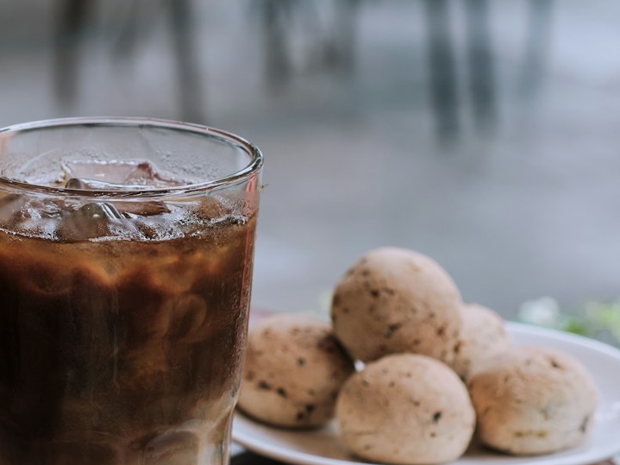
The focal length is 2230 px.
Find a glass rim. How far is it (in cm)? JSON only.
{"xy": [113, 124], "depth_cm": 67.1}
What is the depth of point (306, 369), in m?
0.74
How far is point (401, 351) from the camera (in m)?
0.73
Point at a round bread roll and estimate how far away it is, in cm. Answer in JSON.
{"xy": [405, 412], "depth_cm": 70.3}
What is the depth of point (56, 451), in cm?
61.4
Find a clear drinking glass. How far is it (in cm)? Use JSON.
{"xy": [112, 368], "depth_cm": 60.2}
